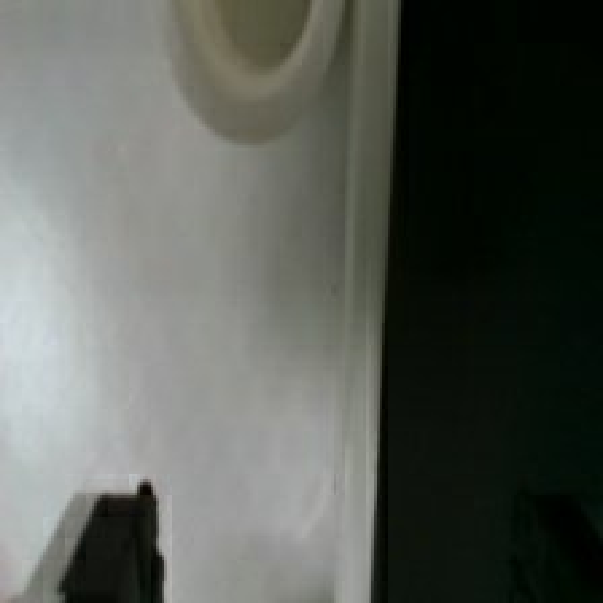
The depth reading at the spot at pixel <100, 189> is 5.0 in.
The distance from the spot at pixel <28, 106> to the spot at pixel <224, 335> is 2.6 in.
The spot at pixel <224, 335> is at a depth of 5.2 in.
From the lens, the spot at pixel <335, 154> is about 4.9 in away.
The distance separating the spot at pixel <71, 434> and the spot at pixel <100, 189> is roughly 1.9 in.
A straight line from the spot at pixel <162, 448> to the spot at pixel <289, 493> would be 1.7 in long.
